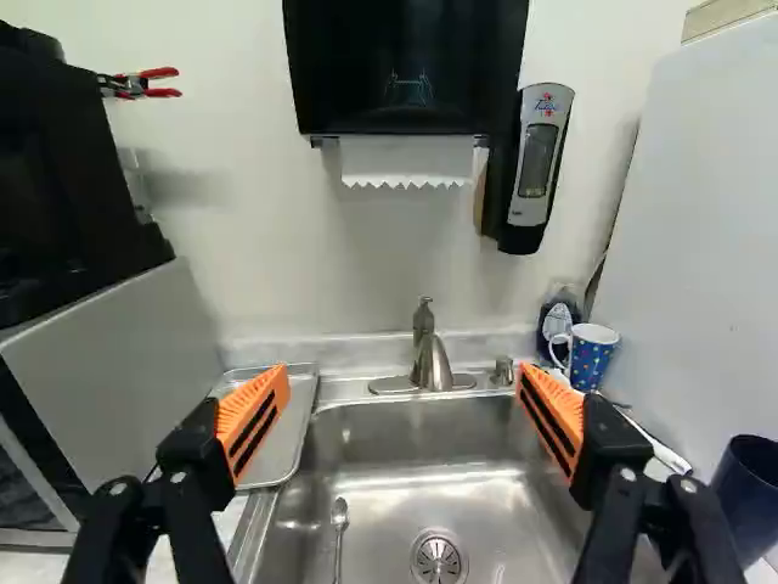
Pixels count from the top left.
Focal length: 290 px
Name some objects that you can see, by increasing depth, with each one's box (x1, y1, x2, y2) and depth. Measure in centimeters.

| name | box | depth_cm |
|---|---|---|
| black paper towel dispenser | [283, 0, 529, 137] | 35.6 |
| white paper towel | [339, 136, 474, 187] | 42.5 |
| red handled clamp | [97, 67, 182, 100] | 43.4 |
| metal faucet | [408, 297, 453, 392] | 44.4 |
| metal tray | [210, 364, 318, 490] | 50.2 |
| soap dispenser | [481, 83, 575, 255] | 53.2 |
| metal sink strainer | [411, 529, 468, 584] | 56.7 |
| metal spoon | [331, 496, 349, 584] | 60.8 |
| blue patterned mug | [548, 324, 620, 392] | 60.9 |
| stainless steel sink | [230, 391, 590, 584] | 67.0 |
| dark plastic bottle | [536, 287, 582, 361] | 67.8 |

